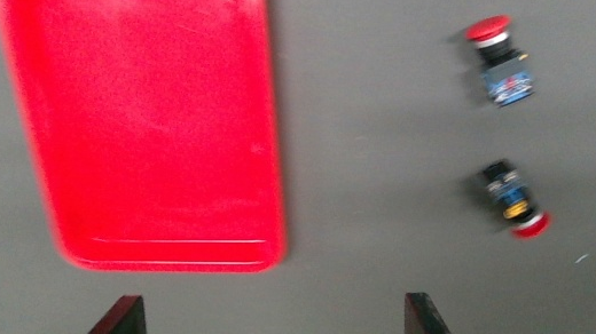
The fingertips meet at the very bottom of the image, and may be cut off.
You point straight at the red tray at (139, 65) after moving 6.3 in to the left and 5.1 in up.
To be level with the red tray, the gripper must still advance 11.9 in.
